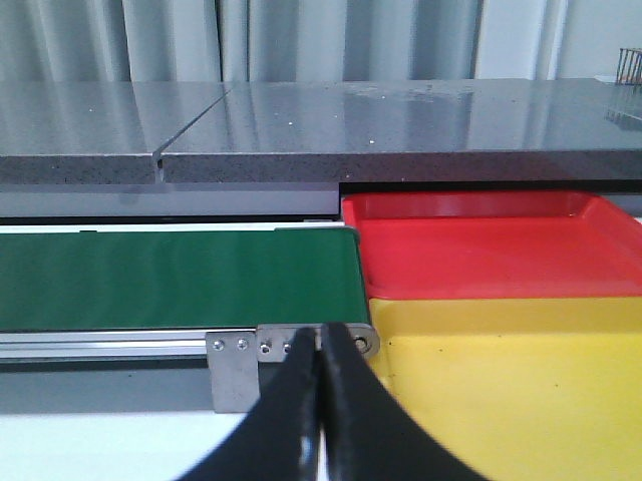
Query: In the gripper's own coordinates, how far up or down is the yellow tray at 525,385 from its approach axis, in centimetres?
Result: down: 16.6
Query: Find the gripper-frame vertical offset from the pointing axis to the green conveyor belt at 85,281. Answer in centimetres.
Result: down: 10.1
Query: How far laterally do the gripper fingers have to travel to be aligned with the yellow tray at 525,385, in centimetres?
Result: right: 14.8
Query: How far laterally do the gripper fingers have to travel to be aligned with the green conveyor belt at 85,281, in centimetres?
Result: left: 18.3
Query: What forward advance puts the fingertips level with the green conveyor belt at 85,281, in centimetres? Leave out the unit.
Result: 24.5
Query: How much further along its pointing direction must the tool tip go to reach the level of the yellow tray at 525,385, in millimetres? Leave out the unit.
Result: 206
